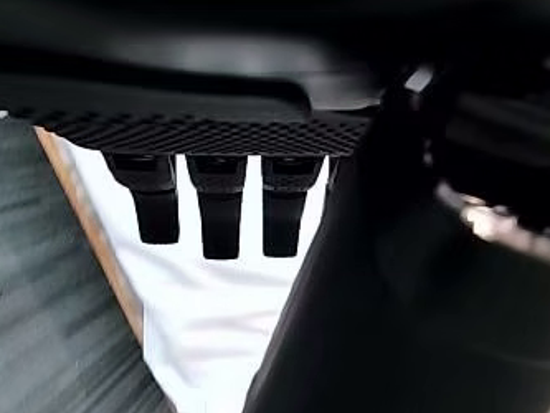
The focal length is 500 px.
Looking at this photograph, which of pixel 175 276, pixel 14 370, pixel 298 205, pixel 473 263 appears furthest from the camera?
pixel 14 370

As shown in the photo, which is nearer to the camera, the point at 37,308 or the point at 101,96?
the point at 101,96

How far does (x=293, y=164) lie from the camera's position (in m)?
0.135

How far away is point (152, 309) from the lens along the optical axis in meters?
0.640

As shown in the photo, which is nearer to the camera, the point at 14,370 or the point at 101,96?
the point at 101,96

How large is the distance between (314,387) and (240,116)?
0.128 feet

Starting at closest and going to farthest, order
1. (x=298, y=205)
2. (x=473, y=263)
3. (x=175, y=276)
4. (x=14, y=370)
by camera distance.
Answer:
(x=473, y=263)
(x=298, y=205)
(x=175, y=276)
(x=14, y=370)

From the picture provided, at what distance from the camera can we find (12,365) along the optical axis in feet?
2.769

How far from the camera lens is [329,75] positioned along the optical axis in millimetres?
62

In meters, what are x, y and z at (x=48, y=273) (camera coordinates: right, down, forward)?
(-0.463, 0.137, 1.000)

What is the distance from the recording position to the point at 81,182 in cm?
61.5

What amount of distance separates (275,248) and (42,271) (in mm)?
943

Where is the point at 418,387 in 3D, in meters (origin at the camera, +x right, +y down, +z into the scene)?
(0.017, 0.021, 0.057)

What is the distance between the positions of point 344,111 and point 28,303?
0.998 metres

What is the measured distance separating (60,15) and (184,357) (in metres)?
0.655

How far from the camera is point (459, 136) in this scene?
56 millimetres

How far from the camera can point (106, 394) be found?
1.034m

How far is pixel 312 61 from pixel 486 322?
35mm

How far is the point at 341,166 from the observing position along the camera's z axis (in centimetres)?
6.7

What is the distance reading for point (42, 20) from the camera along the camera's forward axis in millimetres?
54

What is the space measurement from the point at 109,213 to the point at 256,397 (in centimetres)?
56.9

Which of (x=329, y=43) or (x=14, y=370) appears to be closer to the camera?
(x=329, y=43)

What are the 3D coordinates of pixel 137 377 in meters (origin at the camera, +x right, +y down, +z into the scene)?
(-0.325, 0.404, 1.143)
